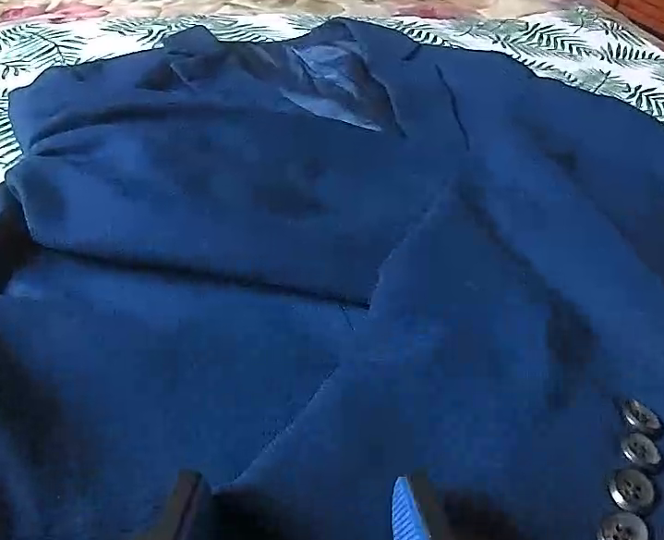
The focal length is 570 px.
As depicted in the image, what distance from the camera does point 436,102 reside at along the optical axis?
0.406 m

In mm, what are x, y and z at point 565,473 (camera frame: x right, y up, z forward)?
(59, -49, 126)

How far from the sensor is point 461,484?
0.123m

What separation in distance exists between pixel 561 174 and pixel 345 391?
176 mm

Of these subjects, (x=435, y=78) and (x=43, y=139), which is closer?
(x=43, y=139)

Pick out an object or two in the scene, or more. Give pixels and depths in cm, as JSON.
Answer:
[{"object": "blue jacket", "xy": [274, 301], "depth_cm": 17.9}]

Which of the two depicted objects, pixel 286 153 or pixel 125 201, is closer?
pixel 125 201

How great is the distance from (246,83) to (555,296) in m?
0.285

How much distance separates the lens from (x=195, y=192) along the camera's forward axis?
216mm

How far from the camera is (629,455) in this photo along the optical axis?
0.431 feet

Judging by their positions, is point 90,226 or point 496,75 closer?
point 90,226

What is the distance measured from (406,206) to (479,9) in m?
0.685

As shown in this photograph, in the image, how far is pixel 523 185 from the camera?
250 mm

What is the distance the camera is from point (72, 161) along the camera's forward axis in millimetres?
222

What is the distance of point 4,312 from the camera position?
0.148 m

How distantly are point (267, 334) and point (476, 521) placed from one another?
81 mm

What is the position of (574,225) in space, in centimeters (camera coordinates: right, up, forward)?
(9.9, 2.0, 21.7)

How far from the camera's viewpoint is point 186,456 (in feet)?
0.412
